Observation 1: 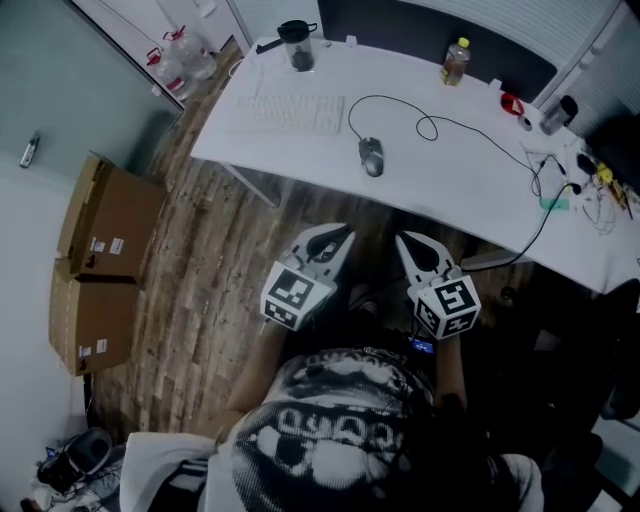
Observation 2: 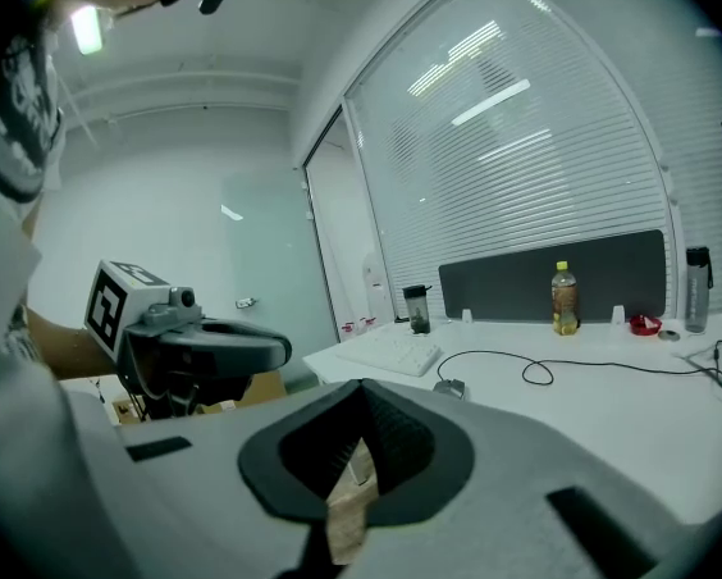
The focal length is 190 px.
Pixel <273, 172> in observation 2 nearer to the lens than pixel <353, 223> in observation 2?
yes

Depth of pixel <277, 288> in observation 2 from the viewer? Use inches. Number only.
67.8

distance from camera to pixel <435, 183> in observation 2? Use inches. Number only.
30.1

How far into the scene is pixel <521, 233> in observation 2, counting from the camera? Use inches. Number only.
21.3

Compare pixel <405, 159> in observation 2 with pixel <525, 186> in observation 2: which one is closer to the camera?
pixel <525, 186> in observation 2

